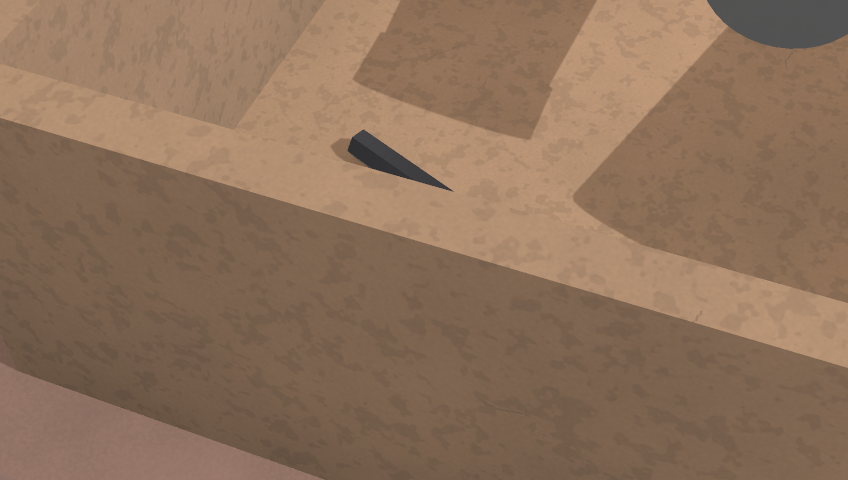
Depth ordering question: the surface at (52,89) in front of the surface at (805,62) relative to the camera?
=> yep
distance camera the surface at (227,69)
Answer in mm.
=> 271
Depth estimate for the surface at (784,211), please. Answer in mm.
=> 265
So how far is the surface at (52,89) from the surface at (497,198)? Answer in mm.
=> 110
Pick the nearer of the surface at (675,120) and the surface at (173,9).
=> surface at (173,9)
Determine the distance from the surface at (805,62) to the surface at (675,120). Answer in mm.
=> 39
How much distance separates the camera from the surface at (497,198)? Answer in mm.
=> 268
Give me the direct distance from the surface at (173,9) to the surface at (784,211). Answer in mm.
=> 134
